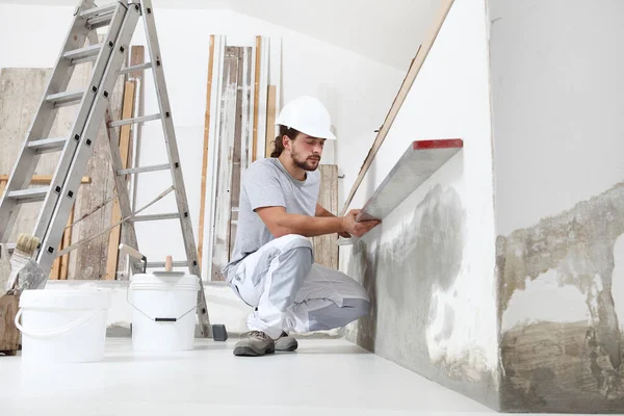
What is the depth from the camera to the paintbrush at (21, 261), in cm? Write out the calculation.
Edge pixels: (29, 233), (8, 291)
Actual size parallel to the image plane ≈ 23.9 cm
Apparent size = √((29 − 8)² + (291 − 233)²) = 62 px
Focal length ≈ 530 px
Depth = focal length × actual size ÷ apparent size = 530 × 23.9 ÷ 62 = 204.3 cm
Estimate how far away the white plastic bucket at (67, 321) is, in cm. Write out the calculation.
Edge pixels: (15, 324), (107, 324)
Actual size parallel to the image plane ≈ 31.3 cm
Apparent size = 107 − 15 = 92 px
Depth = focal length × actual size ÷ apparent size = 530 × 31.3 ÷ 92 = 180.3 cm
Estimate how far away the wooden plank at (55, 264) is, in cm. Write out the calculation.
Edge pixels: (57, 250), (53, 279)
Actual size parallel to the image plane ≈ 26.6 cm
Apparent size = √((57 − 53)² + (279 − 250)²) = 29 px
Depth = focal length × actual size ÷ apparent size = 530 × 26.6 ÷ 29 = 486.1 cm
